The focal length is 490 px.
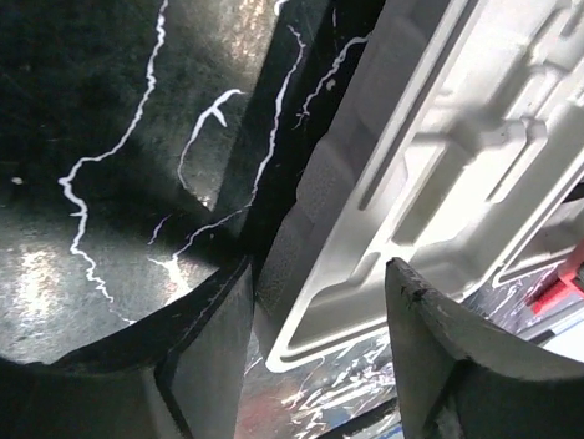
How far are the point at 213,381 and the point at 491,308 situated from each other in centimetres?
32.9

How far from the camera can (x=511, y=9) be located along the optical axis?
11.4 cm

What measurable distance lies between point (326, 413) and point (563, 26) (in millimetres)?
272

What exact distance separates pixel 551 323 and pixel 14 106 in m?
0.666

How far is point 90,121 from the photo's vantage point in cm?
9.3

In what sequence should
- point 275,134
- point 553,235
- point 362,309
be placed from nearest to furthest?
point 275,134, point 362,309, point 553,235

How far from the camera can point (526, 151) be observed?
0.484 feet

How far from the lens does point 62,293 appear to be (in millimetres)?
121

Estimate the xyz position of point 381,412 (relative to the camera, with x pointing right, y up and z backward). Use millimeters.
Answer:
(80, -170, -429)

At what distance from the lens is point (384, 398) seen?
38.5 cm

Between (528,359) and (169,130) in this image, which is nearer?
(528,359)

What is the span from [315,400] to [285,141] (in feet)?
0.692

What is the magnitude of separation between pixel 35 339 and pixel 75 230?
0.038m

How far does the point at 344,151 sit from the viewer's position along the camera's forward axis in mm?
108

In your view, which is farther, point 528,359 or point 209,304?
point 209,304

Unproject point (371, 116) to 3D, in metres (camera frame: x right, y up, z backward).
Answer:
(0.017, 0.021, -0.099)

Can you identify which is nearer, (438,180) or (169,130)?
(169,130)

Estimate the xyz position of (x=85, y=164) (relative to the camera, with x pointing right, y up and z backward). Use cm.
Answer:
(-4.1, 1.1, -9.9)

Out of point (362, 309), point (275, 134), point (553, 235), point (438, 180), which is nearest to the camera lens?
point (275, 134)

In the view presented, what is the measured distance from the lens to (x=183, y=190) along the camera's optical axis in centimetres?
11.8

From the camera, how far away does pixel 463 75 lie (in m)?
0.123

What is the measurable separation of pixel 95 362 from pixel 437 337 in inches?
2.11

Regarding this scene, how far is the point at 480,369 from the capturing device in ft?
0.202
